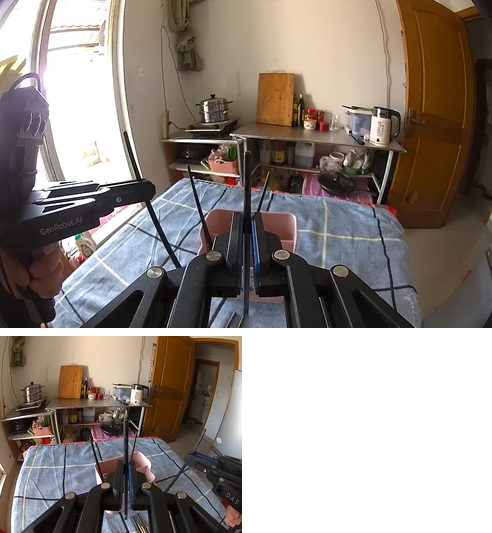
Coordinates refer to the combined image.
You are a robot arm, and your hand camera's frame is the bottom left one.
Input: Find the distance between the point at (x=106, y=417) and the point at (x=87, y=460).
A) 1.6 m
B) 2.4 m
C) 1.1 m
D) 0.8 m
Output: C) 1.1 m
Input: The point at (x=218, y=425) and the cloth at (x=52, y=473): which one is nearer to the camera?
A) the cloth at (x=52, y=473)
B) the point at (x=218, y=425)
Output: A) the cloth at (x=52, y=473)
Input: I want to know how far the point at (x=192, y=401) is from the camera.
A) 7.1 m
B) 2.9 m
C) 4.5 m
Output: B) 2.9 m
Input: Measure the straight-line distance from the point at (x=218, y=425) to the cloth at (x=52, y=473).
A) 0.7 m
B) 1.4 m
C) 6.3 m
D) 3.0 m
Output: D) 3.0 m
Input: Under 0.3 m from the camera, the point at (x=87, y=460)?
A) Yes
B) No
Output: B) No
